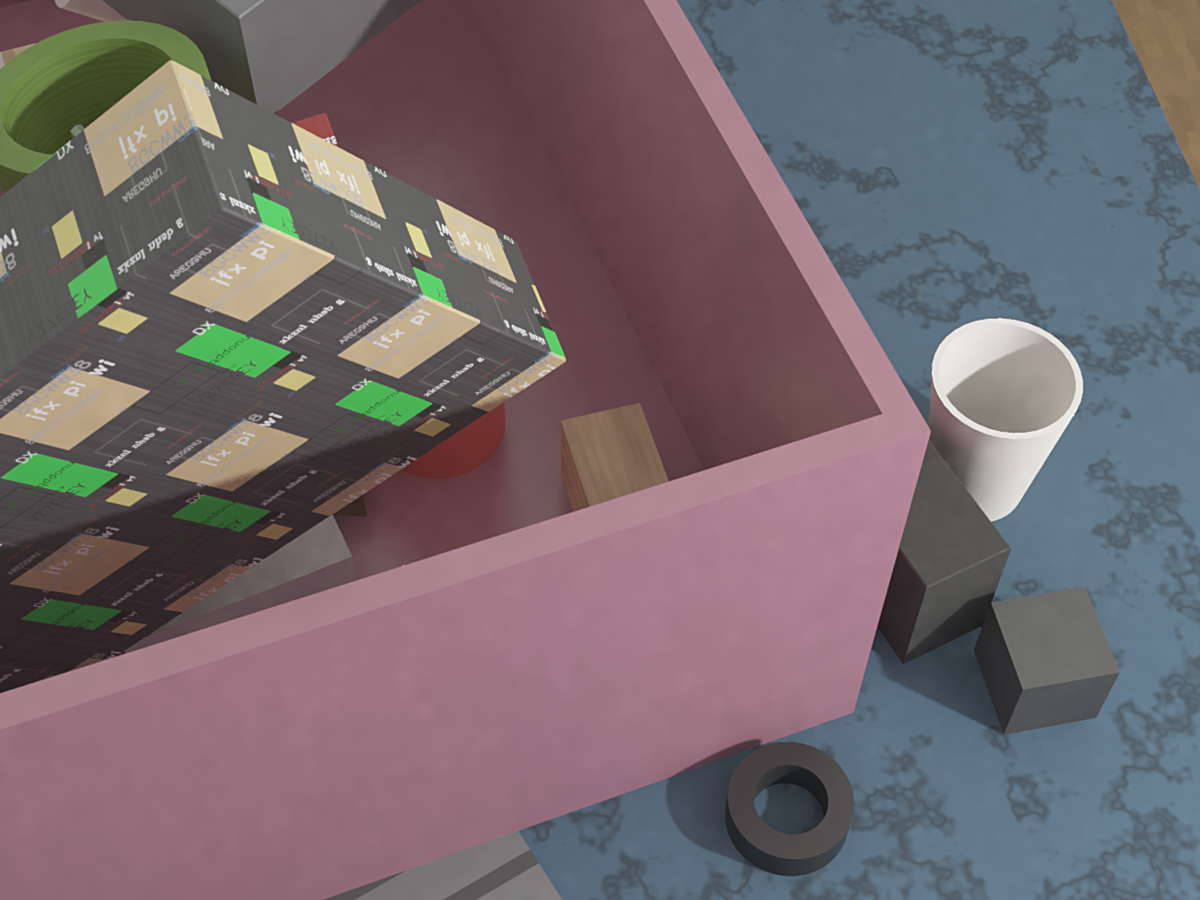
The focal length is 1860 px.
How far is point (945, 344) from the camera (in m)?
0.85
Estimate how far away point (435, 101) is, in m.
1.05
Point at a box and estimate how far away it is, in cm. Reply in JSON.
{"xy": [221, 357], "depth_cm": 63.2}
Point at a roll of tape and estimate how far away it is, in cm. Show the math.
Location: (805, 775)
Edge pixels: (769, 872), (807, 745)
Size in the image = √((807 - 769)² + (872 - 745)²) = 133 px
Physical size ≈ 5.7 cm
Distance = focal length × physical size / size in the image = 1860 × 5.7 / 133 = 79.7 cm
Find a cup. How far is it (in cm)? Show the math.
Location: (1001, 397)
Edge pixels: (951, 468), (1039, 328)
Size in the image = √((1039 - 951)² + (468 - 328)²) = 165 px
Physical size ≈ 7.6 cm
Distance = focal length × physical size / size in the image = 1860 × 7.6 / 165 = 85.7 cm
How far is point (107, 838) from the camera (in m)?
0.67
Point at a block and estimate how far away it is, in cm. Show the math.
Location: (1045, 660)
Edge pixels: (1034, 595), (1058, 724)
Size in the image = √((1058 - 1034)² + (724 - 595)²) = 131 px
Physical size ≈ 6.0 cm
Distance = focal length × physical size / size in the image = 1860 × 6.0 / 131 = 85.2 cm
